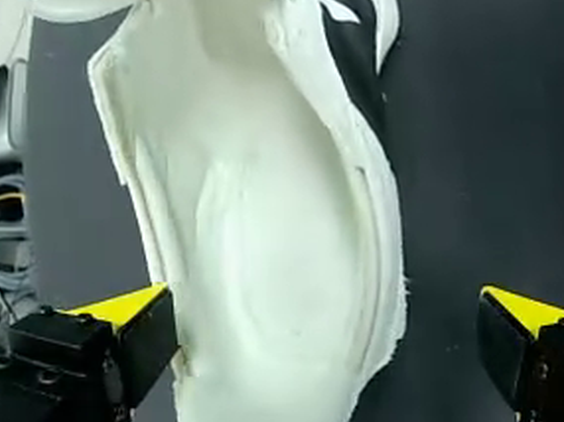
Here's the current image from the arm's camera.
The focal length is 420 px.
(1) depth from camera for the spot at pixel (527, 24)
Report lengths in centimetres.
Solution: Around 17.9 centimetres
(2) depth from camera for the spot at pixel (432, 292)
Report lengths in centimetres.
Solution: Around 19.3 centimetres
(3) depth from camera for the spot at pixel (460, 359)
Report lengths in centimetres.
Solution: Around 19.0 centimetres
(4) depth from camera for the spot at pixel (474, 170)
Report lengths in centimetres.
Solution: Around 18.7 centimetres
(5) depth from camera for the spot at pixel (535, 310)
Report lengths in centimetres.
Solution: Around 8.6 centimetres
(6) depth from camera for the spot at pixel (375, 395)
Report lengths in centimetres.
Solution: Around 19.9 centimetres
